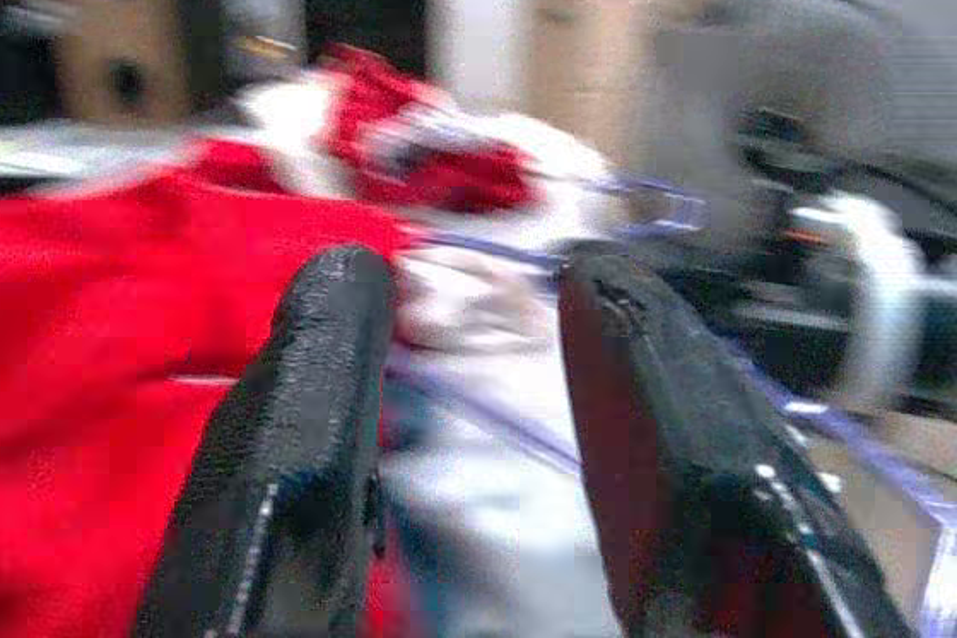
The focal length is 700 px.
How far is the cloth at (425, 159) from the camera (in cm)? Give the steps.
Actual size ≈ 23.9 cm
Endpoints: (332, 105), (508, 208)
Size in pixels = √((508 − 332)² + (208 − 105)²) = 204 px
Depth = focal length × actual size ÷ size in pixels = 700 × 23.9 ÷ 204 = 82.0 cm
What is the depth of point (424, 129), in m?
0.753
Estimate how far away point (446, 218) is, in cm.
76.5
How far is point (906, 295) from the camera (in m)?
0.233
